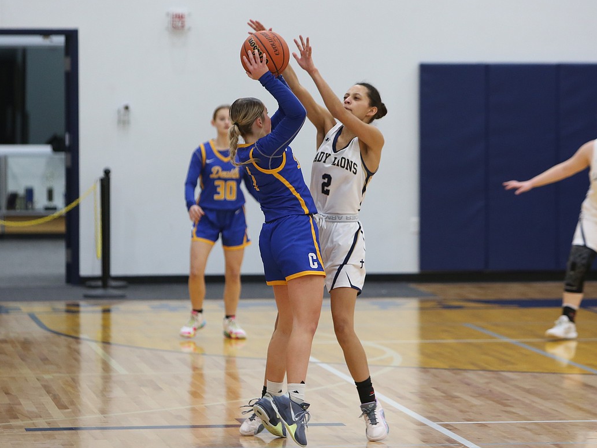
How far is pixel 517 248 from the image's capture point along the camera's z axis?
21.5 meters

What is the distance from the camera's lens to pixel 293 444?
8.41 m

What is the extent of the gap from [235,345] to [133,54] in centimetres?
751

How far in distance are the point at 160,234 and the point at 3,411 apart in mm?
11305

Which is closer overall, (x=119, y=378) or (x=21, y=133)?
(x=119, y=378)

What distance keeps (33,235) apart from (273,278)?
23829 millimetres

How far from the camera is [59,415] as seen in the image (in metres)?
9.27

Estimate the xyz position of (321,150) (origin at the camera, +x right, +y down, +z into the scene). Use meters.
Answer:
(0.11, -0.36, 8.85)

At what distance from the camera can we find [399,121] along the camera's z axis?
21198 millimetres

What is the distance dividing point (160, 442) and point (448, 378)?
11.2 feet

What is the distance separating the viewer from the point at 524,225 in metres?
21.5

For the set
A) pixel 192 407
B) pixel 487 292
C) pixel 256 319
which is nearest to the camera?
pixel 192 407

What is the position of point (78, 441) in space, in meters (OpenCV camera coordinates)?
(-1.00, 0.99, 8.30)

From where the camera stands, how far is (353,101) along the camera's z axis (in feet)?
28.6

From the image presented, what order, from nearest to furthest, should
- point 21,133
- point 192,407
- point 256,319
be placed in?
point 192,407 → point 256,319 → point 21,133

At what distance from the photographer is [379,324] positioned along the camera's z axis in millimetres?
15662

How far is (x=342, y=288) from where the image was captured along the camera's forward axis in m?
8.47

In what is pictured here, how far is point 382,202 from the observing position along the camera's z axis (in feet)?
69.9

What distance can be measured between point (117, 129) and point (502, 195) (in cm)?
458

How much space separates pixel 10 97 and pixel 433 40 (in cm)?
1550

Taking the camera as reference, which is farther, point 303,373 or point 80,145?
point 80,145

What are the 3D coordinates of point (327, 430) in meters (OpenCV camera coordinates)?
(0.14, 1.00, 8.88)

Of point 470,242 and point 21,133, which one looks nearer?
point 470,242
